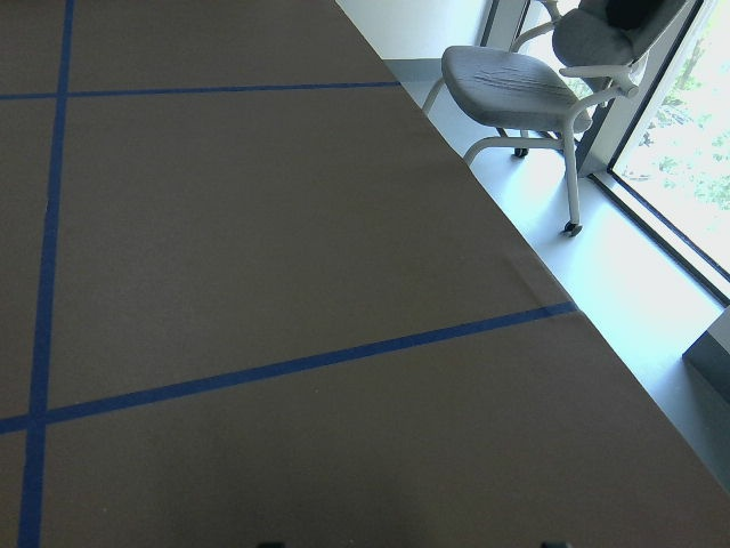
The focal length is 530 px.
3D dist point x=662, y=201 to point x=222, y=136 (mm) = 2011
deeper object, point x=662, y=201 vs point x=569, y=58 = point x=662, y=201
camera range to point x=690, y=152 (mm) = 1946
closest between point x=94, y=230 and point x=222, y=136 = point x=94, y=230
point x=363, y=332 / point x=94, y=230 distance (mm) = 239
